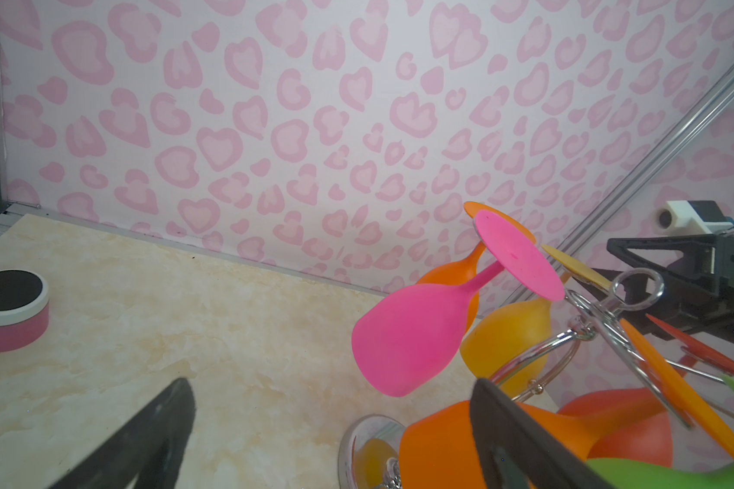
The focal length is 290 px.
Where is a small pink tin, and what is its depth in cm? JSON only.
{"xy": [5, 298], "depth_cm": 29.7}
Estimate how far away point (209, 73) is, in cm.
43.8
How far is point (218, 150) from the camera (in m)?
0.498
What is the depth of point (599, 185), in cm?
71.6
